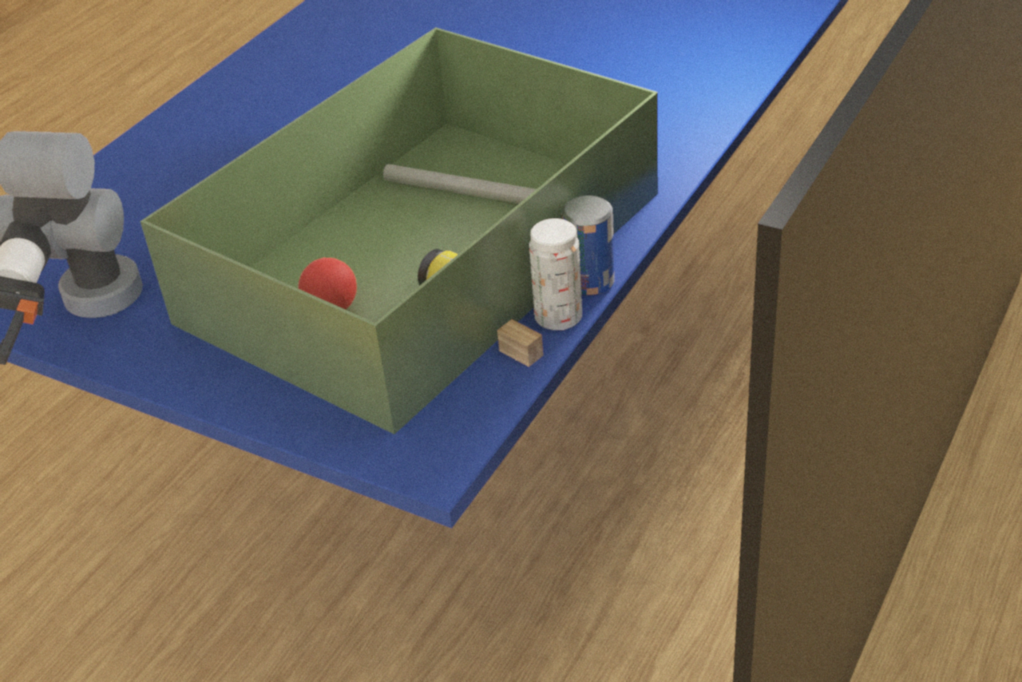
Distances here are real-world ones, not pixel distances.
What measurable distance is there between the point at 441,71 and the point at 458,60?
4.7 cm

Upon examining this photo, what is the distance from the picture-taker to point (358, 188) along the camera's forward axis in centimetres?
204.5

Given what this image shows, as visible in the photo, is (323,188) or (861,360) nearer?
(861,360)

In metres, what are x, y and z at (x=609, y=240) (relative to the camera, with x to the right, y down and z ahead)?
(0.129, -0.131, 1.764)

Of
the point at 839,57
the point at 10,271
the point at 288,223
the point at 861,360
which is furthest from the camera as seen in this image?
the point at 839,57

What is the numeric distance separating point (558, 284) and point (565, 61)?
730 millimetres

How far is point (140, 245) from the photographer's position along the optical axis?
1.977 m

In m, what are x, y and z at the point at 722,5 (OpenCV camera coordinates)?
(0.380, -0.605, 2.426)

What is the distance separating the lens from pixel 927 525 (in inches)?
93.78

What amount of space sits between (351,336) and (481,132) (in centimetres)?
67.2

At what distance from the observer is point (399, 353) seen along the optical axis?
5.181 feet

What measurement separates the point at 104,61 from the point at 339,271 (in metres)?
2.519

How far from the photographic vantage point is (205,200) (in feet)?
5.887

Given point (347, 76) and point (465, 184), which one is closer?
point (465, 184)

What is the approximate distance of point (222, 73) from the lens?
7.757 feet

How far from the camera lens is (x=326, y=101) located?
75.63 inches

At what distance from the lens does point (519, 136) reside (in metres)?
2.088

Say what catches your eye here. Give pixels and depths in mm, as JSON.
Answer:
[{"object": "jar", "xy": [556, 274], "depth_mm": 1692}]
